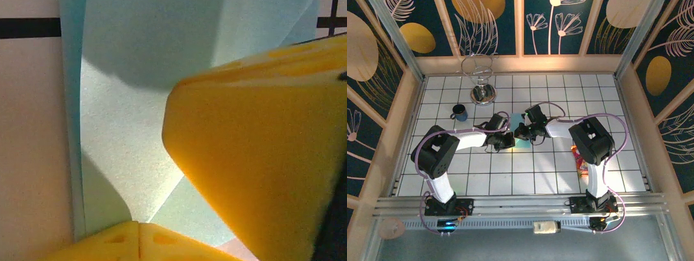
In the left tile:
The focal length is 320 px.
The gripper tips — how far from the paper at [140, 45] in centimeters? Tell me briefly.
roughly 5.4 cm
